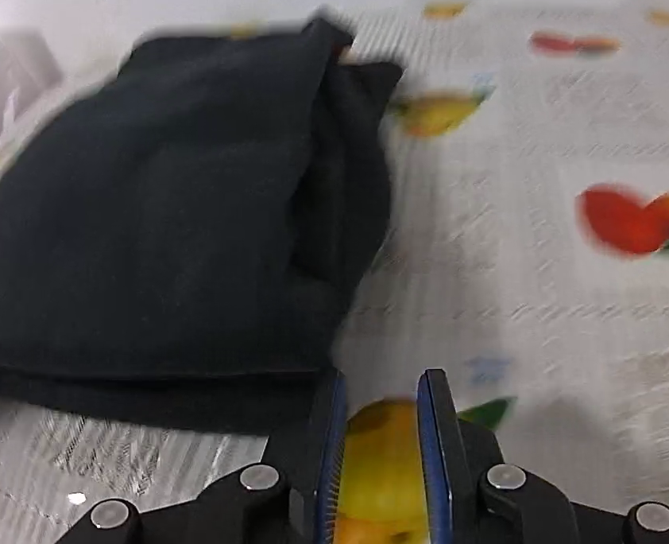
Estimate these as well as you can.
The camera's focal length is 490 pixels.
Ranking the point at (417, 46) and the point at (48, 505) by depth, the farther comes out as the point at (417, 46).
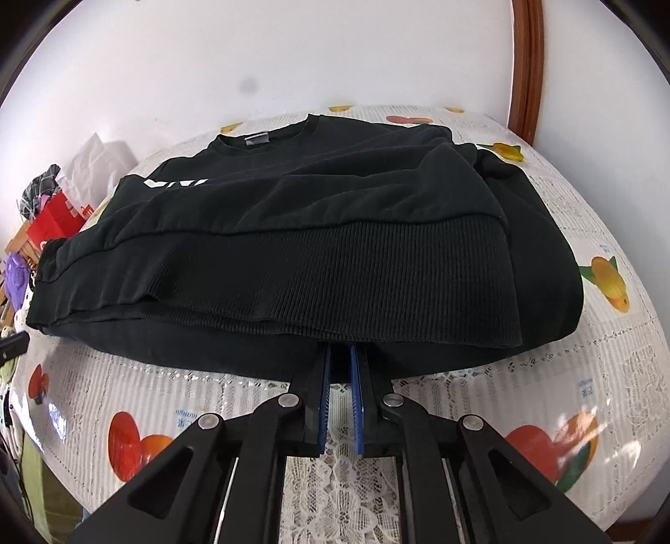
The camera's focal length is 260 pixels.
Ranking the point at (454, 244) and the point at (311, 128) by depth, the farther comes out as the point at (311, 128).
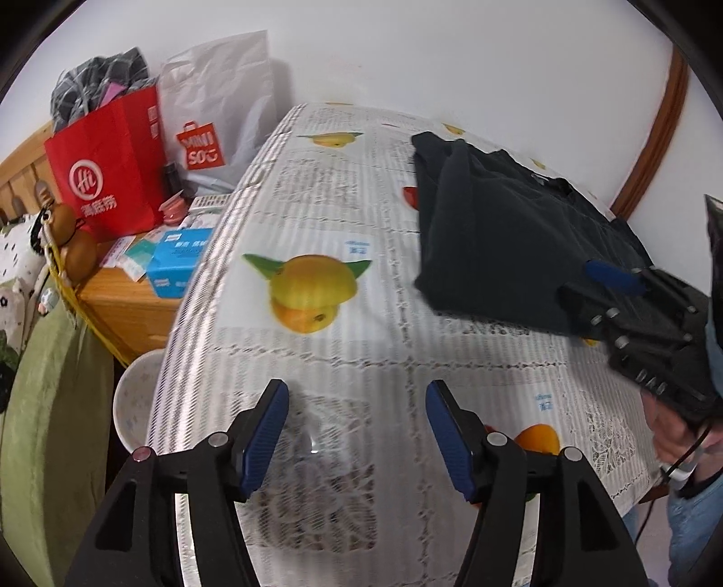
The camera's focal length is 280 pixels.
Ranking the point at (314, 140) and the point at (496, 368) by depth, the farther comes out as the point at (314, 140).
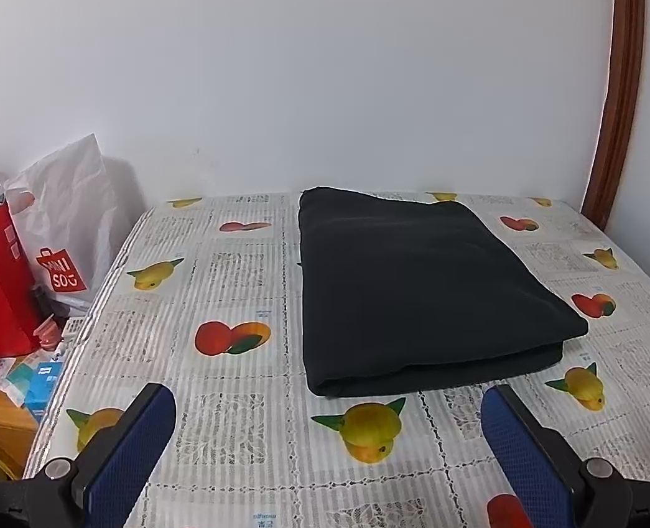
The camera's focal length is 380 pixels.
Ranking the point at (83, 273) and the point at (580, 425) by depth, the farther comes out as the point at (83, 273).
